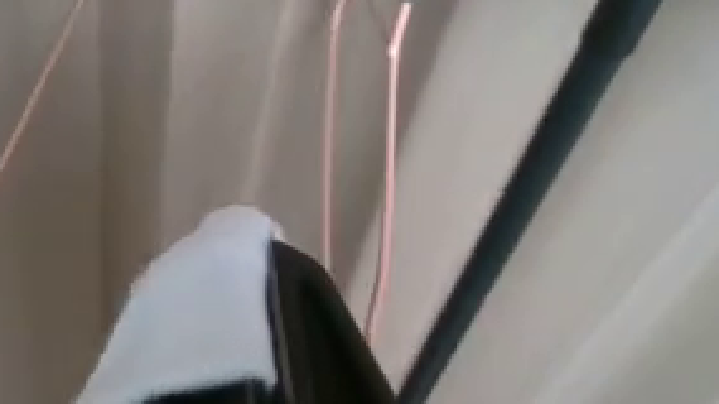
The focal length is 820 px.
Query: What is the distance between the camera and the spot at pixel <303, 236>?
Result: 77.0 cm
Query: Quick sanity check: the spot at pixel <107, 8> more than 100 cm out from the camera? True or false?
Result: false
Query: Compute the norm of the vector from the spot at pixel <76, 208> to the spot at pixel <190, 21>.
Result: 26.3 cm
Query: How far off is the spot at pixel <293, 26> from whoever took this picture?
Result: 64.0 cm
Query: How far would I have to move to get from the spot at pixel <107, 8> to the spot at pixel <94, 263> in a straight line?
Result: 30.9 cm
Query: Could you work out the distance between the spot at pixel <480, 352> and the spot at pixel <293, 26>?
Result: 41.7 cm
Query: distance camera the spot at pixel <480, 352>
Result: 88.5 cm
Query: What is the distance between the camera and the spot at pixel <94, 263>?
Result: 82.3 cm
